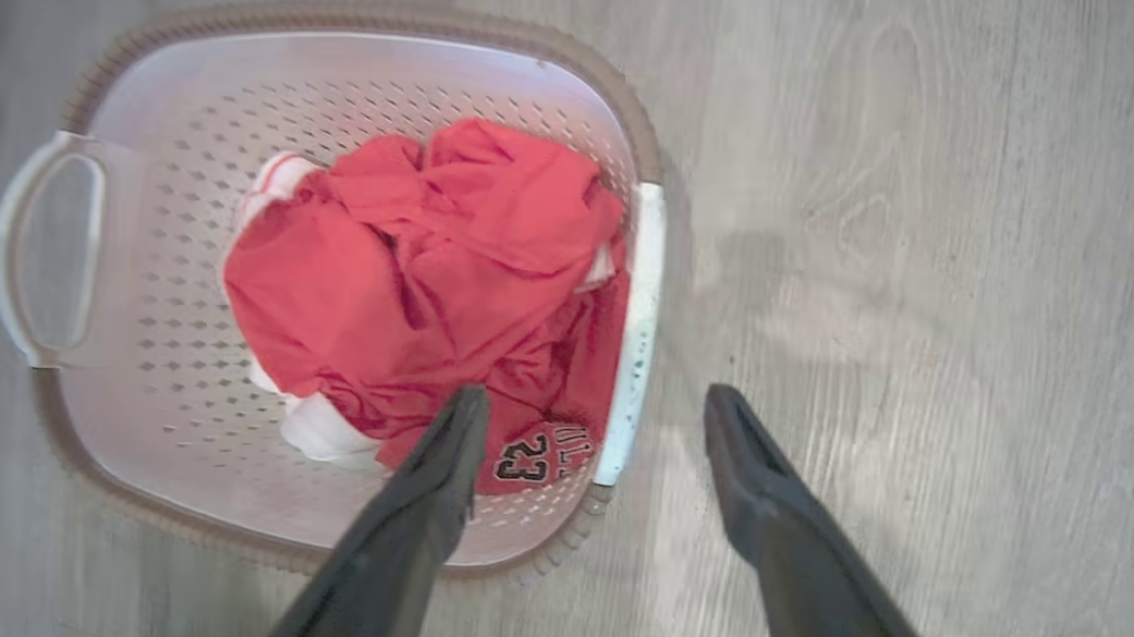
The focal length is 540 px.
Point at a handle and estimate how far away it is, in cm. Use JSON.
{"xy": [70, 146], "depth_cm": 24.6}
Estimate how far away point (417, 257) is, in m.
0.296
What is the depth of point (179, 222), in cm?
30.1
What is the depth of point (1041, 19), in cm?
31.7
